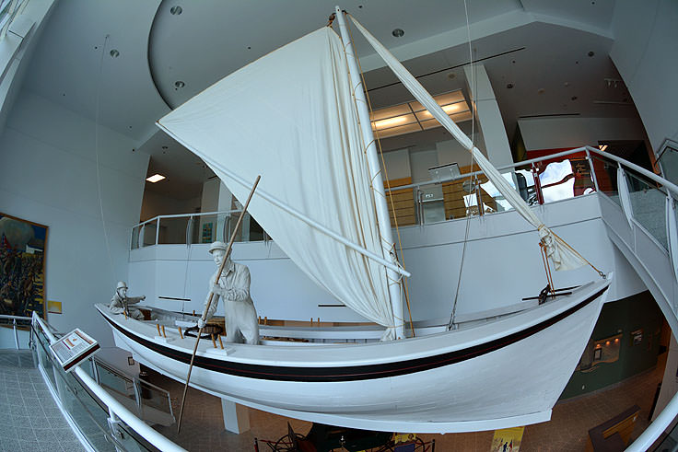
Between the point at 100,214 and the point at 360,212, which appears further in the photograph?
the point at 100,214

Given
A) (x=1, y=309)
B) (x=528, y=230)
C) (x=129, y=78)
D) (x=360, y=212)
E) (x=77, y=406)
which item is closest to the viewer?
(x=77, y=406)

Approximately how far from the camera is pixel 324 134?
3691 mm

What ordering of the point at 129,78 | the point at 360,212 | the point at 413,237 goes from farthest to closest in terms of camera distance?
the point at 129,78
the point at 413,237
the point at 360,212

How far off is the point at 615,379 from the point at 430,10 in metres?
8.25

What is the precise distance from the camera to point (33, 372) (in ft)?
13.5

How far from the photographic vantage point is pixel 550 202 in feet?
14.6

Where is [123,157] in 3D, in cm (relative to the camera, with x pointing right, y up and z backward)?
(-680, 216, -1040)

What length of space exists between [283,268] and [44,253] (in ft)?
20.1

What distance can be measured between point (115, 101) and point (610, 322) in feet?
42.0

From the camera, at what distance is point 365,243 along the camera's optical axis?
3289 millimetres

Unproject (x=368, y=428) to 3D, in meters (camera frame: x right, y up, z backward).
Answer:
(0.23, -1.58, -2.57)

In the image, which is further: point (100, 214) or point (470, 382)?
point (100, 214)

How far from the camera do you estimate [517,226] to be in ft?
15.0

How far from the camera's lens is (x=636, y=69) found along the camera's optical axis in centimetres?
592

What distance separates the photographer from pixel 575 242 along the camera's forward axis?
4145mm

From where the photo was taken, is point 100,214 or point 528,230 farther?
point 100,214

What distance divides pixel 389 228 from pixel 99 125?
10.5m

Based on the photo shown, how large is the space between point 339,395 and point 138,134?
11244 mm

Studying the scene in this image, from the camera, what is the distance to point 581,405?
583cm

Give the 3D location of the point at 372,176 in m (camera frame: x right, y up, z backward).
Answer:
(0.34, 0.51, -3.36)

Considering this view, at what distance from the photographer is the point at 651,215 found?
3.64m

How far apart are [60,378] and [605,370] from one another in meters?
8.15
